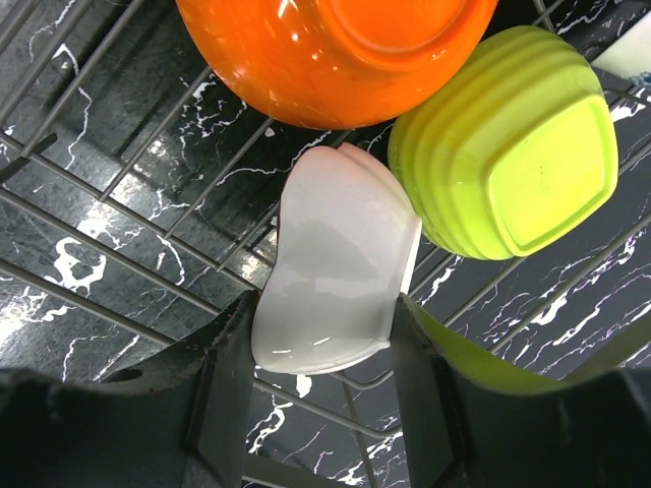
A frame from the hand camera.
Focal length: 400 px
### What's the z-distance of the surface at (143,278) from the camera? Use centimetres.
21.4 centimetres from the camera.

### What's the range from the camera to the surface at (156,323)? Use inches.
Its depth is about 9.1 inches.

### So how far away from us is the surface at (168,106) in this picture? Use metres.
The camera is 0.174 metres from the surface at (168,106).

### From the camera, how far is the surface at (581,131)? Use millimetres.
It's roughly 160 millimetres from the lens.

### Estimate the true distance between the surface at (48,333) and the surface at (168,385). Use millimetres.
Looks like 197 millimetres.

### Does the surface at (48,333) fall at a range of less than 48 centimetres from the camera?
Yes.

